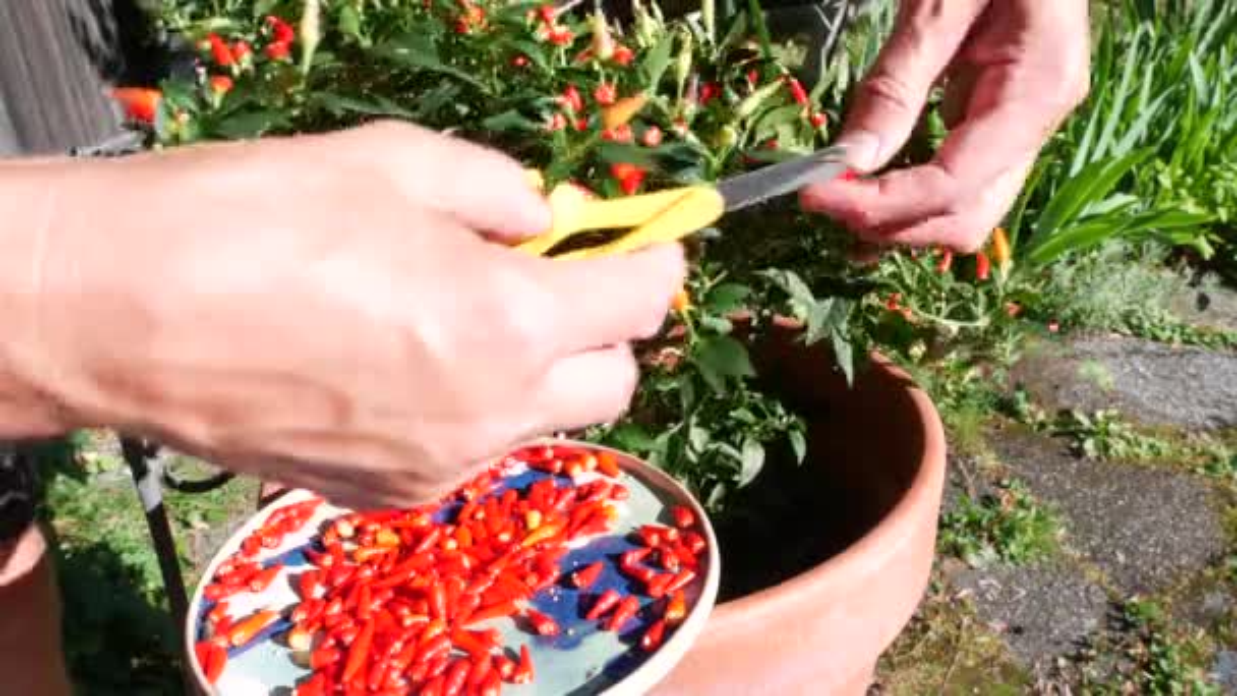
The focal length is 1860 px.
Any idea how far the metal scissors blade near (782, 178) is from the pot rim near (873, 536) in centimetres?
17.6 centimetres
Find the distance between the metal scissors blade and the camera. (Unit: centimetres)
68.1 centimetres
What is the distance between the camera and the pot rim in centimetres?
77.6 centimetres
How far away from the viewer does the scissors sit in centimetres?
62.2 centimetres
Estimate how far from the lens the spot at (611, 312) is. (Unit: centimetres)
53.6 centimetres
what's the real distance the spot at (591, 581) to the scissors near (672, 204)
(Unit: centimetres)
16.6 centimetres
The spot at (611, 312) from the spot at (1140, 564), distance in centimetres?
69.8 centimetres
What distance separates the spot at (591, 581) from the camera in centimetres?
71.1 centimetres
